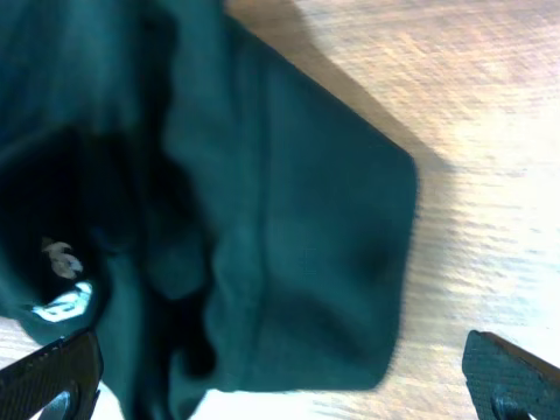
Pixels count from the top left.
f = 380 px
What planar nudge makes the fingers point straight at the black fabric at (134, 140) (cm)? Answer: left: 5.8; up: 3.6
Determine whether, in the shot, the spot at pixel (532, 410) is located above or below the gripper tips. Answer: below
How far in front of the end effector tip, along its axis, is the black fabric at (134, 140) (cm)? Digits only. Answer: 6.5
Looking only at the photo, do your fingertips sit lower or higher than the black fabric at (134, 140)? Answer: lower
